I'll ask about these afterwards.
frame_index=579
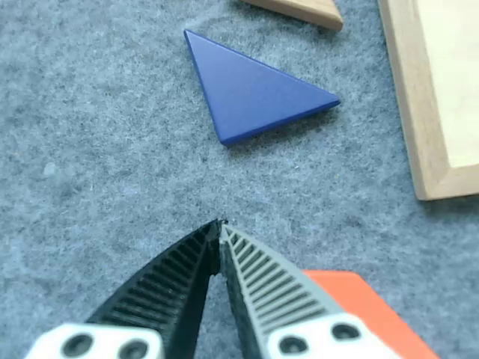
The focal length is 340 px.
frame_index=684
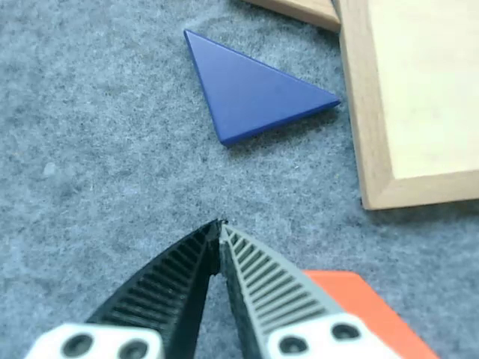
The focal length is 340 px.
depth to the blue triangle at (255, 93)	12.4 cm
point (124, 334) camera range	7.0 cm
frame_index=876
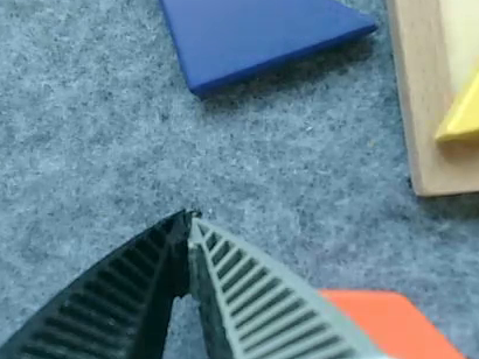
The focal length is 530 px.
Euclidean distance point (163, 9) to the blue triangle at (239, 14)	1.9 cm
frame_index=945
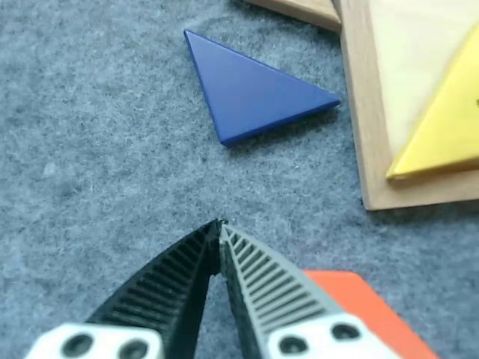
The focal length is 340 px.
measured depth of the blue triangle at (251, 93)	12.5 cm
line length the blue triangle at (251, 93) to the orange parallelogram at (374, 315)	8.8 cm
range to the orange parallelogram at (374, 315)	11.4 cm
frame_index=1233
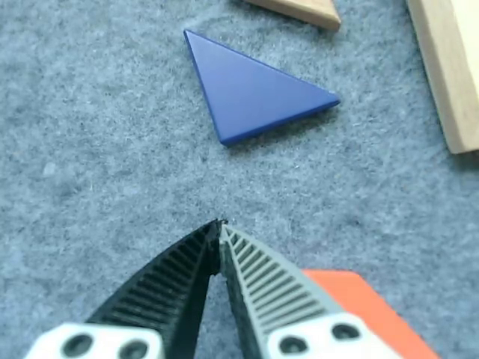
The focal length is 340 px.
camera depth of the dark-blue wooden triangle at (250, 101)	12.4 cm
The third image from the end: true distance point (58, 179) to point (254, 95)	5.5 cm
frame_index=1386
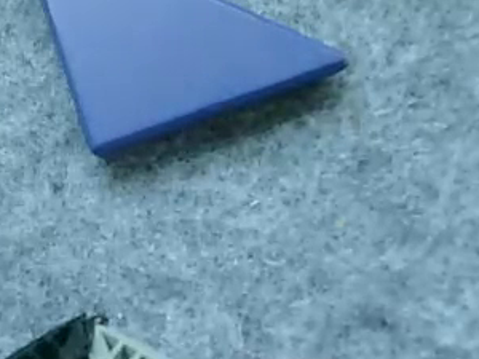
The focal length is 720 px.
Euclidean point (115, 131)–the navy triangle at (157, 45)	1.6 cm
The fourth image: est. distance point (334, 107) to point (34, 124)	12.5 cm
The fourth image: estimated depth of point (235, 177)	13.3 cm
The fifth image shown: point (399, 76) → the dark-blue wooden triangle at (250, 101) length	5.7 cm
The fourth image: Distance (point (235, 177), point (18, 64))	10.8 cm
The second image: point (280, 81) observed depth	12.3 cm
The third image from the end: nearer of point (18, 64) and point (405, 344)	Point (405, 344)
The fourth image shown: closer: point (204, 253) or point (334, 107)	Point (204, 253)
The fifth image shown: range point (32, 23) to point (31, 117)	4.2 cm
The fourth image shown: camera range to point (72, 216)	14.0 cm
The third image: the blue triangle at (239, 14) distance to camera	12.2 cm
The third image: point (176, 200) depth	13.3 cm
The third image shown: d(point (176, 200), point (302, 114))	3.9 cm
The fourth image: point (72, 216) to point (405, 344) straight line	13.3 cm
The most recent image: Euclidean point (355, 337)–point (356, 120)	3.8 cm
